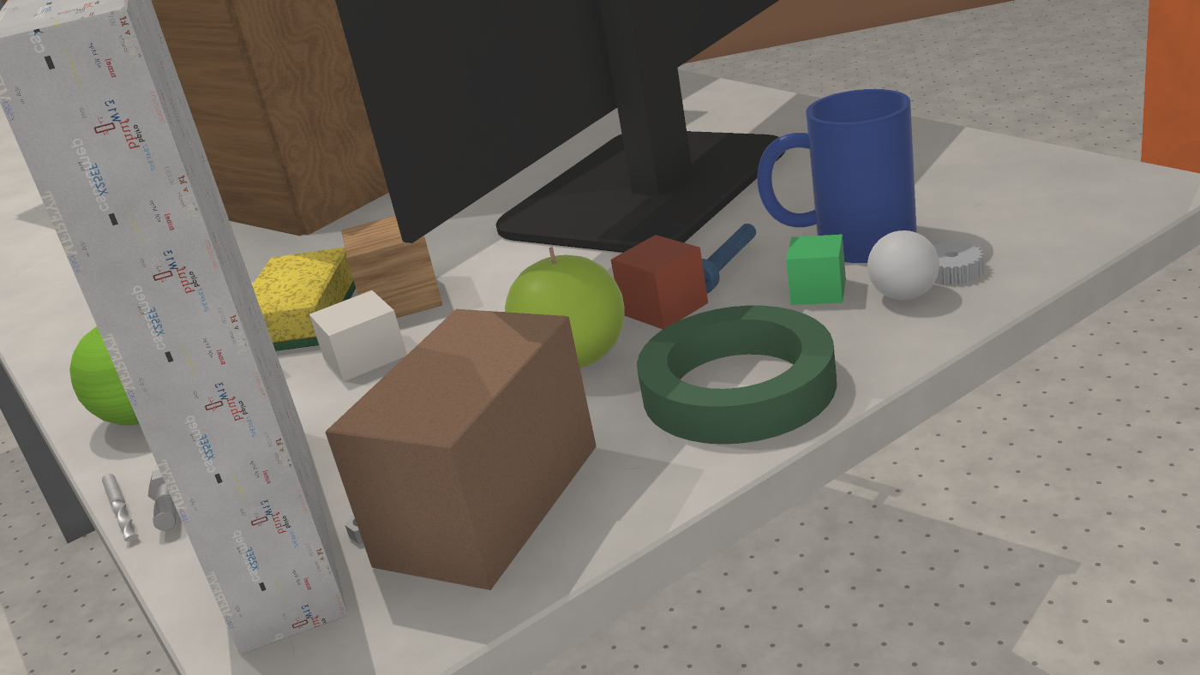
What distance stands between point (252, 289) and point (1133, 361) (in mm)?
1759

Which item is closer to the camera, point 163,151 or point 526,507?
point 163,151

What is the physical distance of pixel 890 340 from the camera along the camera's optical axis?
680 millimetres

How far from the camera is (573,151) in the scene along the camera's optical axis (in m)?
1.07

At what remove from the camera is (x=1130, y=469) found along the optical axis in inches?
68.99

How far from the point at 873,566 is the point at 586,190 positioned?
3.074 ft

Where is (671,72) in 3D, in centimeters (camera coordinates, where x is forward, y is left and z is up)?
(90.5, -5.6, 20.7)

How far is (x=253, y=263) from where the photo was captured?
964 mm

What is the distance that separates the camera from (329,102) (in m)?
0.99

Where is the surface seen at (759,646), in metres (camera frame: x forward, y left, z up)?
(1.567, -0.216, -0.418)

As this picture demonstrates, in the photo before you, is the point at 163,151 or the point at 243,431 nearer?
the point at 163,151

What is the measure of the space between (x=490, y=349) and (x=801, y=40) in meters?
3.71

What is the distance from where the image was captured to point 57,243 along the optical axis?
1096 mm

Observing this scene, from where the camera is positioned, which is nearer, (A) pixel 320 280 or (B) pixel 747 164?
(A) pixel 320 280

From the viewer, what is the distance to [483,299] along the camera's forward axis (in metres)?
0.83

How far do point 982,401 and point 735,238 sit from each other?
1.31 meters

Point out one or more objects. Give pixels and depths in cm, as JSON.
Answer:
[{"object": "cube", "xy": [660, 281], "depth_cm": 72.5}]

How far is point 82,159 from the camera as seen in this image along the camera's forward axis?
42.7cm
